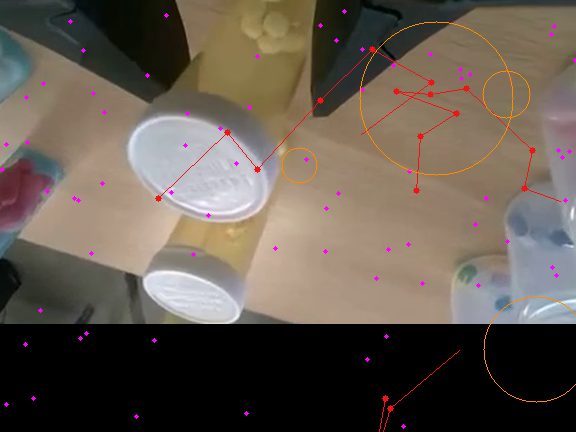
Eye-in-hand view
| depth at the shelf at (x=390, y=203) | 16.4 cm |
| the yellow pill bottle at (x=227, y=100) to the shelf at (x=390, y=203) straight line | 10.7 cm |
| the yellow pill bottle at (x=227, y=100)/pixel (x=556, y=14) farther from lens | pixel (x=556, y=14) |
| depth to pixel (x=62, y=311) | 293.8 cm |
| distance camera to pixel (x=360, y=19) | 6.1 cm |
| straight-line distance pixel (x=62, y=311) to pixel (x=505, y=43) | 339.8 cm |
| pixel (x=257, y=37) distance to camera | 9.1 cm |
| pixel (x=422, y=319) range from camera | 21.1 cm |
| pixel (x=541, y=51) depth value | 11.1 cm |
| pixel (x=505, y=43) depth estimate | 11.2 cm |
